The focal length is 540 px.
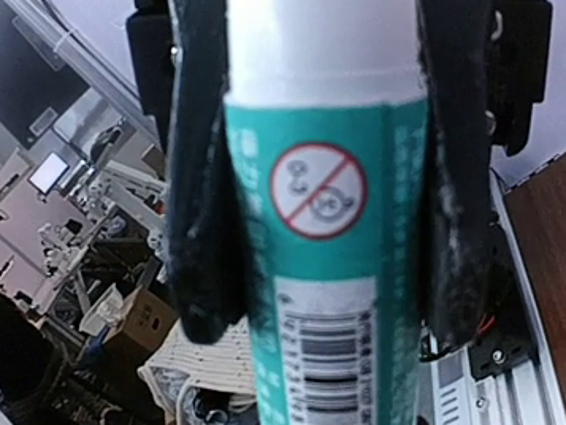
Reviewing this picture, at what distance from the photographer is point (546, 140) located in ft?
2.076

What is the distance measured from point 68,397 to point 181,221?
122.36 inches

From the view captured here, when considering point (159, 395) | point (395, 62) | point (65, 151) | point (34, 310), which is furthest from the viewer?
point (65, 151)

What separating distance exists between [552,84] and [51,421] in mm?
2835

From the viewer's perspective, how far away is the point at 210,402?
73.9cm

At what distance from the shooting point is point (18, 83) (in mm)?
741

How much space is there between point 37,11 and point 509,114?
681 millimetres

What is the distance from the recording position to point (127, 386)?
2990mm

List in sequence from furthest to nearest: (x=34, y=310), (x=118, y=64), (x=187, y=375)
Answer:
1. (x=34, y=310)
2. (x=187, y=375)
3. (x=118, y=64)

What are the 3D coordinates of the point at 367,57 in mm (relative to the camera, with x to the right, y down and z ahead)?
(8, -15, 51)

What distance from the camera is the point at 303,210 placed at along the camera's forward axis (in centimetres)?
5.5

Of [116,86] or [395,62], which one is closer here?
[395,62]

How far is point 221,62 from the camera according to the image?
6.9 cm

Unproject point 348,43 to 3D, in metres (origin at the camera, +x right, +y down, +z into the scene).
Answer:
(0.006, -0.016, 0.050)

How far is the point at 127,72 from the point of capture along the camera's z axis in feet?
2.200

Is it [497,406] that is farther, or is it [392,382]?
[497,406]

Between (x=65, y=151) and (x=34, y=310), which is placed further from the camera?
(x=65, y=151)

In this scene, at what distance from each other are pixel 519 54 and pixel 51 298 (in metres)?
3.686

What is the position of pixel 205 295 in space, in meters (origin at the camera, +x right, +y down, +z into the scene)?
(-0.008, 0.009, 0.057)

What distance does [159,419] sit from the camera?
9.355 feet

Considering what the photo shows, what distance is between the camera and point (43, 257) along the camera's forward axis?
143.01 inches

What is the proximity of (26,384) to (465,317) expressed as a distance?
2.923 metres
